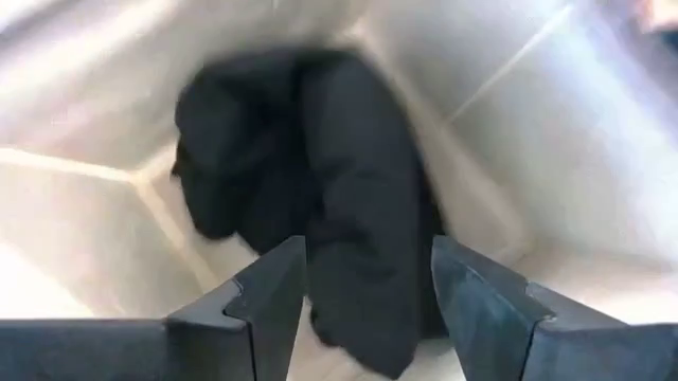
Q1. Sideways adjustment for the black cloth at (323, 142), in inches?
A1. Left: 1 inch.

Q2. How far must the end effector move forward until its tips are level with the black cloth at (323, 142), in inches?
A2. 5 inches.

